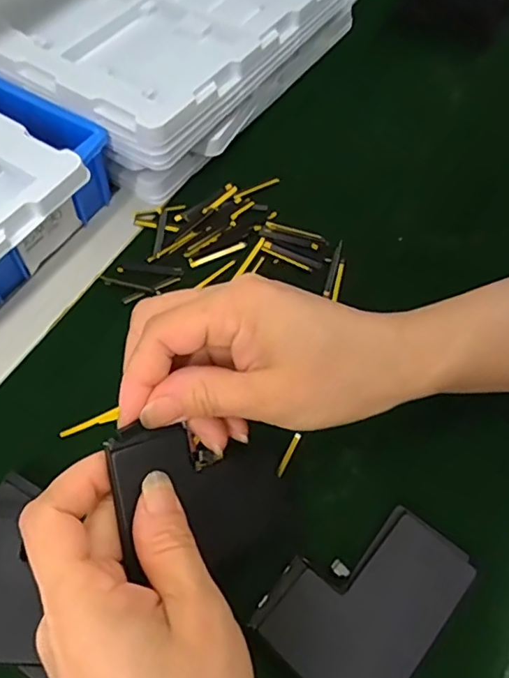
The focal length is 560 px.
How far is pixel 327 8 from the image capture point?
43.7 centimetres

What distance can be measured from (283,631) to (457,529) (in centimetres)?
10.1

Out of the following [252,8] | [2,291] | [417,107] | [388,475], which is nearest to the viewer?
[388,475]

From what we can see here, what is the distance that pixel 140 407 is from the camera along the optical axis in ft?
0.73

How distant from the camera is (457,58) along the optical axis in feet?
1.59

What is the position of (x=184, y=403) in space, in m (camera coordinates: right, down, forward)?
(-0.029, 0.026, 0.226)

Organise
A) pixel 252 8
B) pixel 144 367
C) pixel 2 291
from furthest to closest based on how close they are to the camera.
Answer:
pixel 252 8
pixel 2 291
pixel 144 367

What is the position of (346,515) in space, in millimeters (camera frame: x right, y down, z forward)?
(45, 89, 291)

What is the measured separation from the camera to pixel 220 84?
0.37 m

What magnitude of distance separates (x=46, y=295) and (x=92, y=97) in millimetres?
132

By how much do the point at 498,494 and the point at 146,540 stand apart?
19.4 cm

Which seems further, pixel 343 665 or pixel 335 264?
pixel 335 264

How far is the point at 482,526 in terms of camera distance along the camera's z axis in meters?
0.29

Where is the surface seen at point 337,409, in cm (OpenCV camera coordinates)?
(3.2, 2.8, 22.5)

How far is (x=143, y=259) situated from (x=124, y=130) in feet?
0.27

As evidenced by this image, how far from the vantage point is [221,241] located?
14.84 inches

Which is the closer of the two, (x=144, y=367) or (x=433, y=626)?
(x=144, y=367)

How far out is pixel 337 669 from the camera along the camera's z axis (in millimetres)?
253

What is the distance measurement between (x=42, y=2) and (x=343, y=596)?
1.495 feet

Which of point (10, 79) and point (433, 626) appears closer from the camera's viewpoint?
point (433, 626)

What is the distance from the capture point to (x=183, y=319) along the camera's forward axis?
218 mm

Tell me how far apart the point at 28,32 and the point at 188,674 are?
42.0 cm

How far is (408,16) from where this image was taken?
1.619 ft
